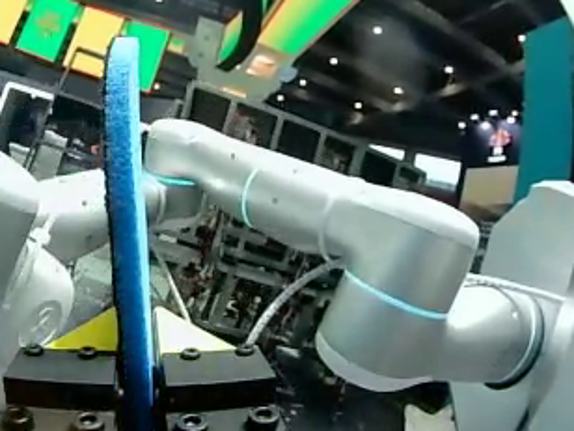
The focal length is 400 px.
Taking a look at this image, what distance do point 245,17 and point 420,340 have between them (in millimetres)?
6248

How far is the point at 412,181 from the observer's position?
8.786 feet

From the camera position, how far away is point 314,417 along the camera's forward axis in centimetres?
253.5

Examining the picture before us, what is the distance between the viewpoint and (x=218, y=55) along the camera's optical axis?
6734 millimetres

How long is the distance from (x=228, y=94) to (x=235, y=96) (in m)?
0.046

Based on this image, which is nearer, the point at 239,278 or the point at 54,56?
the point at 239,278

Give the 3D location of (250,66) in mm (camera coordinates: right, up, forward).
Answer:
(-585, 2737, 6947)

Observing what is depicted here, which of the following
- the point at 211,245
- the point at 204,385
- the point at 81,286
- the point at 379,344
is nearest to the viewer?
the point at 204,385

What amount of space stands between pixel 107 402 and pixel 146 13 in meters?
7.378

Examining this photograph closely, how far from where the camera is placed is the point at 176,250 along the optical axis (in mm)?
2280

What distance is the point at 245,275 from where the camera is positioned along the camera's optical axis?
237.7 centimetres

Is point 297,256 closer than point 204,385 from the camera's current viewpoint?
No

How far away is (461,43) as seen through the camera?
597.5 centimetres

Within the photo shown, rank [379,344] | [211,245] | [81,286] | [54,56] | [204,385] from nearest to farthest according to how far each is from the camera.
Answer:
1. [204,385]
2. [379,344]
3. [211,245]
4. [81,286]
5. [54,56]

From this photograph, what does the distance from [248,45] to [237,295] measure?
5041 millimetres

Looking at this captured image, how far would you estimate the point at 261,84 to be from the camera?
7.106m

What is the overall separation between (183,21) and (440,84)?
16.964ft

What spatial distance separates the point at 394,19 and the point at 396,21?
0.047 m

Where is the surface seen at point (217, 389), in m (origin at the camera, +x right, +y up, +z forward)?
(-0.013, -0.038, 0.081)

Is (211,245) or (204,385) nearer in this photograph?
(204,385)

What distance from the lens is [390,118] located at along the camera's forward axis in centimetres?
779.8

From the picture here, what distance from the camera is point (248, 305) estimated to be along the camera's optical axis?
265.3 cm

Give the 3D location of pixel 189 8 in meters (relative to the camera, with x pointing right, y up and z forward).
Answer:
(-1.617, 3.790, 6.379)
